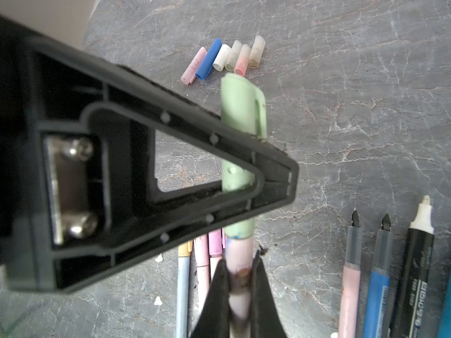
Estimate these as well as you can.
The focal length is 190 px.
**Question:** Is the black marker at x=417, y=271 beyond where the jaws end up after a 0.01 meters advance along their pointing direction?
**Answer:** Yes

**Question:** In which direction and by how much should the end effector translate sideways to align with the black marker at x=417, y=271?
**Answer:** 0.124 meters to the right

